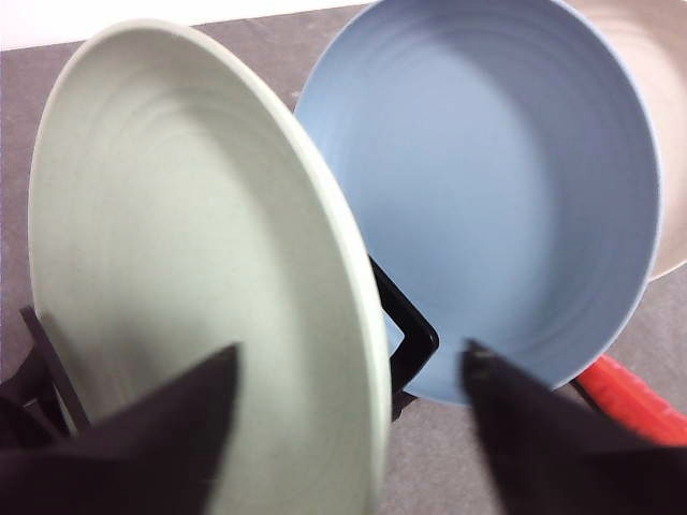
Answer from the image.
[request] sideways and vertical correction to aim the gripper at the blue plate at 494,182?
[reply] 0.070 metres right, then 0.023 metres up.
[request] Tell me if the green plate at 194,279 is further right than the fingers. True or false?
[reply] False.
